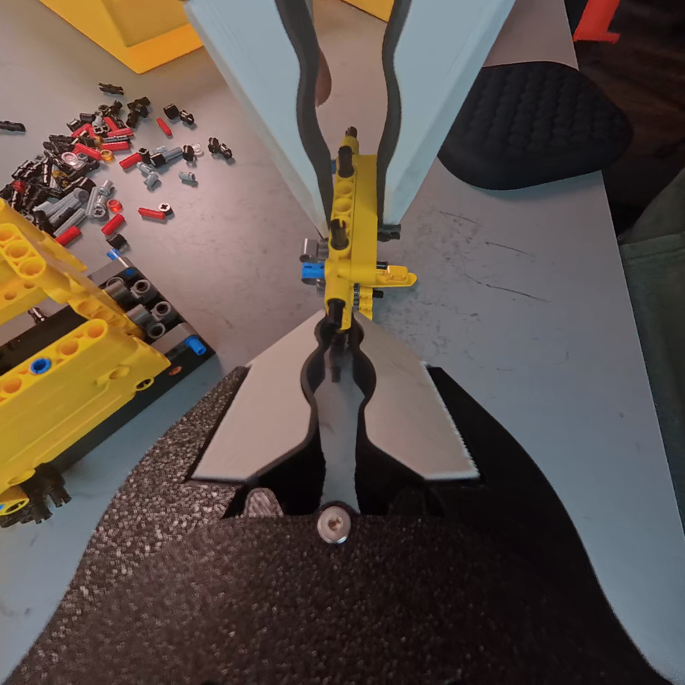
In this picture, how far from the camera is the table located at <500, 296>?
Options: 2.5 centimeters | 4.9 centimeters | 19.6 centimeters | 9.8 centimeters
19.6 centimeters

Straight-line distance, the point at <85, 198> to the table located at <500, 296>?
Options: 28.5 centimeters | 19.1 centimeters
28.5 centimeters

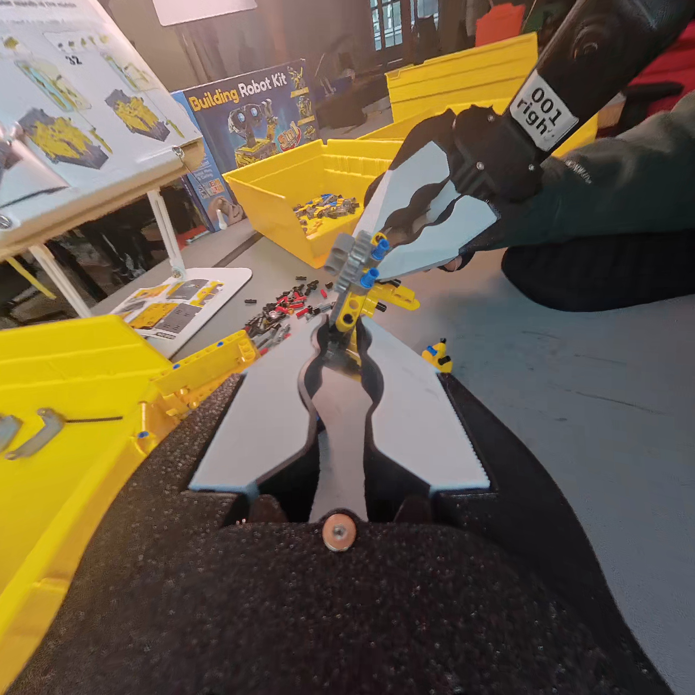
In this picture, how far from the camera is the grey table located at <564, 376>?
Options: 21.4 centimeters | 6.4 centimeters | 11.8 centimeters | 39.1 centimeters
21.4 centimeters

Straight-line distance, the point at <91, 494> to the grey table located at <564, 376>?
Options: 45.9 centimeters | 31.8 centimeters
31.8 centimeters

